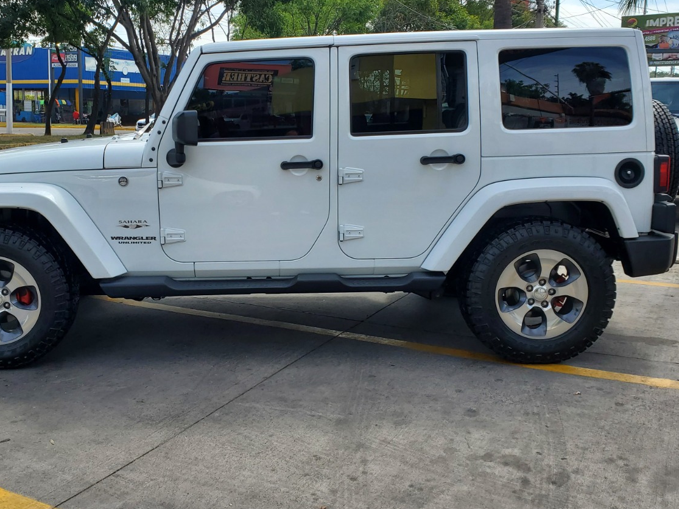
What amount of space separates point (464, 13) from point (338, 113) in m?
35.8

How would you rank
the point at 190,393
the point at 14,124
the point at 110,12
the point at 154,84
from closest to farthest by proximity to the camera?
the point at 190,393, the point at 110,12, the point at 154,84, the point at 14,124

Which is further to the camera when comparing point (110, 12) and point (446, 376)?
point (110, 12)

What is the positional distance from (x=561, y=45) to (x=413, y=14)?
115ft

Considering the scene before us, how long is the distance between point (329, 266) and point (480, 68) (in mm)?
1465

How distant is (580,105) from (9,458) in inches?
142

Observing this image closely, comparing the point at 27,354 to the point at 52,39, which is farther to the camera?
the point at 52,39

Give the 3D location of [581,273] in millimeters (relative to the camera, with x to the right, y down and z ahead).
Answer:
(1408, 105, 4540)

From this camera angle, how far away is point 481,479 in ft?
10.8

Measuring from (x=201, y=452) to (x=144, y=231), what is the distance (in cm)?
151

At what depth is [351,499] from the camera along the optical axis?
309 centimetres

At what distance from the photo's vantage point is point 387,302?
240 inches

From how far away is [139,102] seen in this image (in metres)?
55.8

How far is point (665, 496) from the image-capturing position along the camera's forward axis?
319 centimetres

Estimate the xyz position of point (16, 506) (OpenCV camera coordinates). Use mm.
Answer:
(-1285, 1001, 2945)

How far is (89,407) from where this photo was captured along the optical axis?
3914mm

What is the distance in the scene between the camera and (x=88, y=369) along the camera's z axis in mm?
4466

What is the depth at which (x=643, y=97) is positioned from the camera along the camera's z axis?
4.50 meters

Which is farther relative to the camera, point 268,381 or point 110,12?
point 110,12

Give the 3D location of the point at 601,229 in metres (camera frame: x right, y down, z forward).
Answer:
(1.63, -0.16, 4.82)

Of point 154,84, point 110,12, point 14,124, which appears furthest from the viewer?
point 14,124

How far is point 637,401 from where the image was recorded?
4.17m

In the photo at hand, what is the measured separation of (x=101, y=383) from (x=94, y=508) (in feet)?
4.52
